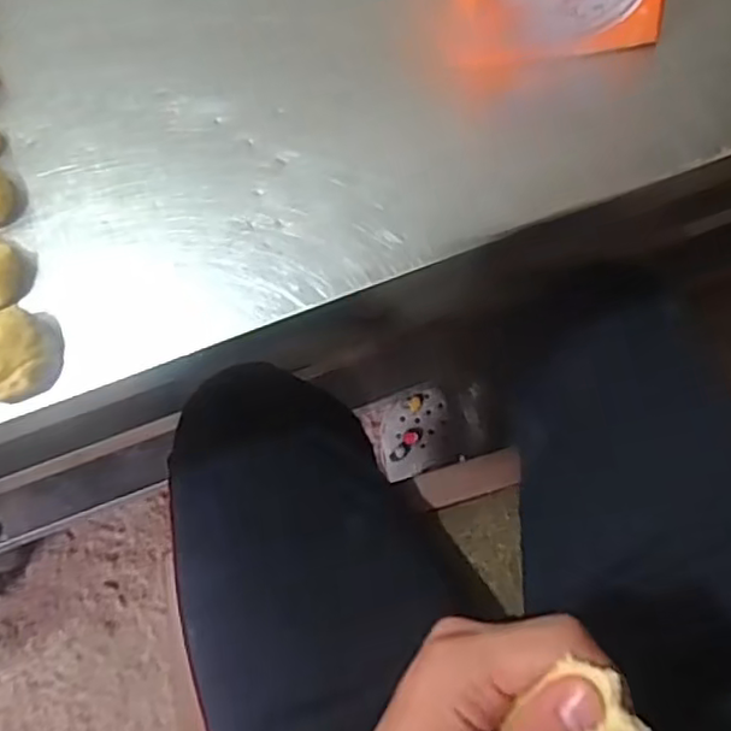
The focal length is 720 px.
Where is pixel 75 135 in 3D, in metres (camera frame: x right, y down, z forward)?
(-0.180, -0.146, 0.440)

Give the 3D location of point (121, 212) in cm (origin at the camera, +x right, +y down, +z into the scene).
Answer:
(-14.2, -9.3, 42.1)

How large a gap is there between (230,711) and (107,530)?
2.244 ft

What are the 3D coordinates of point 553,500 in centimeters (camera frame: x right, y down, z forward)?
(14.8, 9.8, 57.7)

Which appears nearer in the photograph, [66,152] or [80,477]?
[66,152]

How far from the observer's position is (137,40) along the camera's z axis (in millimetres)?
454

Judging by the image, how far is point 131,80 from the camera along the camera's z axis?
0.44 meters

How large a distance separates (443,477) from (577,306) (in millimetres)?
561

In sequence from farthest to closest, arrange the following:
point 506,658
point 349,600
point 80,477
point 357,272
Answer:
1. point 80,477
2. point 349,600
3. point 357,272
4. point 506,658

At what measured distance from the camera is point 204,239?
1.346ft

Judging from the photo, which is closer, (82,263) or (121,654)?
(82,263)

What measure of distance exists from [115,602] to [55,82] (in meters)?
0.88

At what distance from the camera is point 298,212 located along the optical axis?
1.349ft

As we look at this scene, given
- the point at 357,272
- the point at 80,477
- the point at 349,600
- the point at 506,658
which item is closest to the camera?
the point at 506,658

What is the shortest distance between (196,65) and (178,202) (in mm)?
102

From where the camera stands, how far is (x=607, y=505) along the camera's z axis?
1.814 ft

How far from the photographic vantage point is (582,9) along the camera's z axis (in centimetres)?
38.1

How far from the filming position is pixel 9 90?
454mm

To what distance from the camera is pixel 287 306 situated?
396 millimetres

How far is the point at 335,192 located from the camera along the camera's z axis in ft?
1.35

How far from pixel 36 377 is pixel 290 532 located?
255mm

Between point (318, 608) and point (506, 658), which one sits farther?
point (318, 608)

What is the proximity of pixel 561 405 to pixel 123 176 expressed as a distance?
367mm
